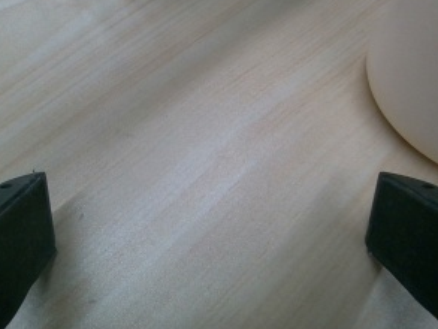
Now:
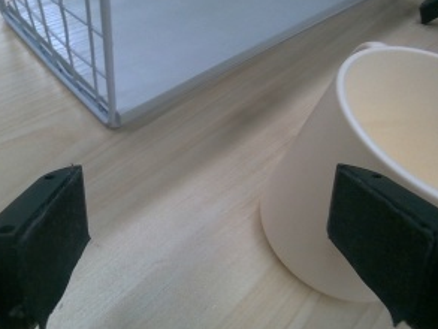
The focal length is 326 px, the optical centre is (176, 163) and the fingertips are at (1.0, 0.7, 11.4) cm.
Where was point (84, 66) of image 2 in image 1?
out of view
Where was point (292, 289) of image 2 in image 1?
[433, 177]
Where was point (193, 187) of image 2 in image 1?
[259, 54]
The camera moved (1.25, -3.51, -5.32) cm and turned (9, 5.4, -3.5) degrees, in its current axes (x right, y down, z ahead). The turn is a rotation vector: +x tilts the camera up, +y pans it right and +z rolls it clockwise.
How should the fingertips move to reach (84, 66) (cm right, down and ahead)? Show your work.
Match in image 1: out of view, so can't triangulate
Depth by eye ~ 22.1 cm
Right of the camera = (x - centre x) * depth / focal length = (84 - 176) * 22.1 / 326 = -6.2 cm
Down from the camera = (y - centre y) * depth / focal length = (66 - 163) * 22.1 / 326 = -6.6 cm
Offset = (right, down, depth) - fingertips = (-6.2, -6.6, 22.1) - (1.0, 0.7, 11.4) = (-7.2, -7.3, 10.7) cm
Would closing now pinch that exact spot? no
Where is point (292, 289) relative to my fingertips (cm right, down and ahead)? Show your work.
Match in image 1: (433, 177)
Lens distortion: small
With the camera's turn undone = (433, 177) rotated by (-9, -5.4, 3.5) degrees = (389, 241)
Disparity in x = 389 - 292 = 97 px
Pixels from centre = 389 - 176 = 213 px
Depth = (focal length * move right - pixels from centre * move ahead) / disparity = (326 * 1.25 - 213 * (-5.32)) / 97 = (407.5 - (-1133.16)) / 97 = 1540.66 / 97 = 15.9 cm
Right of the camera = (x - centre x) * depth / focal length = (292 - 176) * 15.9 / 326 = 5.7 cm
Down from the camera = (y - centre y) * depth / focal length = (289 - 163) * 15.9 / 326 = 6.1 cm
Offset = (right, down, depth) - fingertips = (5.7, 6.1, 15.9) - (1.0, 0.7, 11.4) = (4.7, 5.4, 4.5) cm
Would closing now pinch that exact spot? no
